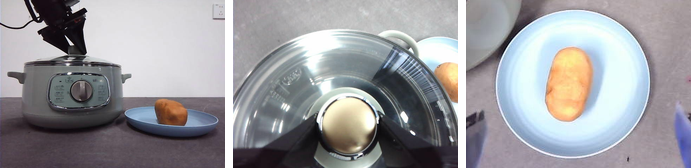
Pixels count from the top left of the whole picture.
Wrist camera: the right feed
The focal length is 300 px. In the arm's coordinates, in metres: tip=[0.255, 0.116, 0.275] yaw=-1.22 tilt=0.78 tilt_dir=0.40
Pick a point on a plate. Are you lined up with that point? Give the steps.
Plate: at (620, 62)
Where the gripper would land, going straight down: (590, 165)
Error right in the image ≈ 0.042 m
Error up in the image ≈ 0.134 m
Image right, in the arm's axes = (cos(yaw), sin(yaw)) = (cos(-1.22), sin(-1.22)) = (0.344, -0.939)
Image up, in the arm's axes = (-sin(yaw), cos(yaw)) = (0.939, 0.344)
Move = error right × image right + error up × image up = 0.042 × (0.344, -0.939) + 0.134 × (0.939, 0.344) = (0.140, 0.007) m
Target = tip + move = (0.255, 0.116) + (0.140, 0.007) = (0.395, 0.123) m
Distance to move = √(0.140² + 0.007²) = 0.140 m
Lined up (within 0.02 m)? 0.140 ≥ 0.02, so no
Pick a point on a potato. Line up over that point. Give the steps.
Potato: at (568, 83)
Where the gripper would land, going straight down: (590, 165)
Error right in the image ≈ -0.025 m
Error up in the image ≈ 0.086 m
Image right, in the arm's axes = (cos(yaw), sin(yaw)) = (cos(-1.22), sin(-1.22)) = (0.344, -0.939)
Image up, in the arm's axes = (-sin(yaw), cos(yaw)) = (0.939, 0.344)
Move = error right × image right + error up × image up = -0.025 × (0.344, -0.939) + 0.086 × (0.939, 0.344) = (0.072, 0.053) m
Target = tip + move = (0.255, 0.116) + (0.072, 0.053) = (0.327, 0.169) m
Distance to move = √(0.072² + 0.053²) = 0.089 m
Lined up before the move (within 0.02 m)? 0.089 ≥ 0.02, so no
